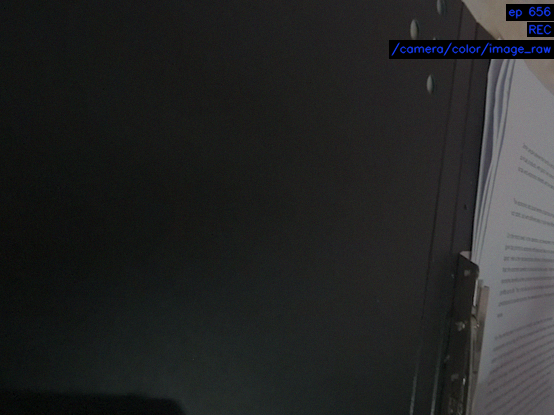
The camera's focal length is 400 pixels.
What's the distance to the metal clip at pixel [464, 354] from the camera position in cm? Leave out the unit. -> 17.8
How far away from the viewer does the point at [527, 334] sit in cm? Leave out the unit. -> 24.9
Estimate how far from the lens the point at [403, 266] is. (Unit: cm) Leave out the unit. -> 15.1
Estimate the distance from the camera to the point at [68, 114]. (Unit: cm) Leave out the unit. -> 8.5
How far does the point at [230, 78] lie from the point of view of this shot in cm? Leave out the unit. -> 10.2
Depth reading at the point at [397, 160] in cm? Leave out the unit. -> 14.4
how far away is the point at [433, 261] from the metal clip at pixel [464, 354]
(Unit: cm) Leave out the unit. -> 5.3
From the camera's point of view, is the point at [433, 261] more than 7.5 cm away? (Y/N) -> Y.
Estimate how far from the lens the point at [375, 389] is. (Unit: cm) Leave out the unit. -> 14.7
